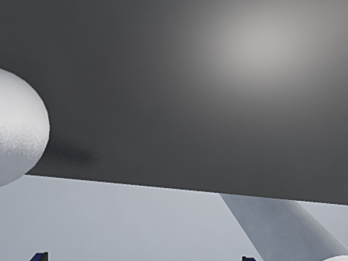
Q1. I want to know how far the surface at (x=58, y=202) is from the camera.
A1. 114.2 cm.

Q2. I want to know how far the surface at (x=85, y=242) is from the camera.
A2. 129.0 cm.

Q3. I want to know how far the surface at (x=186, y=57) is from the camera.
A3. 16.4 cm.

